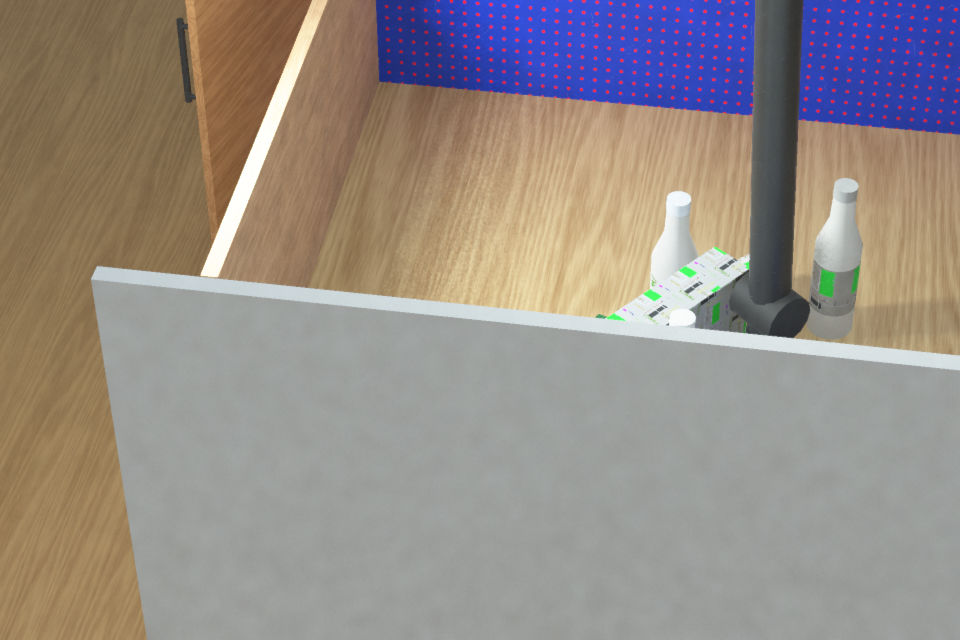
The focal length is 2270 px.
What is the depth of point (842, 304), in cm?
293.2
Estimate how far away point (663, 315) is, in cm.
272.1
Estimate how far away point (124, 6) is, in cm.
473.0
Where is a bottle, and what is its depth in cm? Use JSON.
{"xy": [836, 267], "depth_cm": 289.1}
